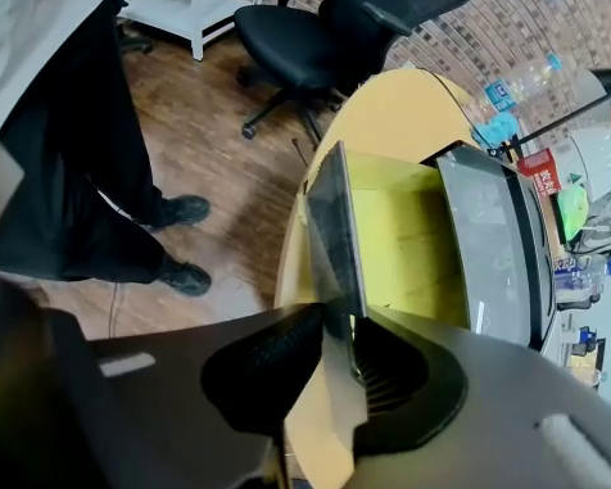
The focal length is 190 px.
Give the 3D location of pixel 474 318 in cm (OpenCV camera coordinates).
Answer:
(9.9, 5.1, 9.1)

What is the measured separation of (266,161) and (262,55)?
473 millimetres

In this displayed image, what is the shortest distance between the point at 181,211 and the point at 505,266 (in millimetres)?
880

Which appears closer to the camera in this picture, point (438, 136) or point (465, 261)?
point (465, 261)

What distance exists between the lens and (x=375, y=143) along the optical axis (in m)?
0.160

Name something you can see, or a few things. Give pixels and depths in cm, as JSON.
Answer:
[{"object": "yellow drawer floor", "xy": [412, 250], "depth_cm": 15.0}]

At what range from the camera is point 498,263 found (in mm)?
108

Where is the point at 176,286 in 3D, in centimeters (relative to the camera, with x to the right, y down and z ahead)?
(-49.7, 17.4, 70.9)

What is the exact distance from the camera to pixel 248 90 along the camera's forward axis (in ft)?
2.872

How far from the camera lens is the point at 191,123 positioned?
0.788 metres

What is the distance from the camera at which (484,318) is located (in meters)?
0.095

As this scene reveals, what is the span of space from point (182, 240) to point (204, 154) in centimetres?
39.3

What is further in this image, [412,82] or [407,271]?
[412,82]

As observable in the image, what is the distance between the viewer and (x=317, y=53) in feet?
1.627

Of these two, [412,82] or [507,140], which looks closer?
[412,82]

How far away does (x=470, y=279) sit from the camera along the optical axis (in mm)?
93

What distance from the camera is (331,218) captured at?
0.333 feet

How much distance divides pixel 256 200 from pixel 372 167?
808 mm
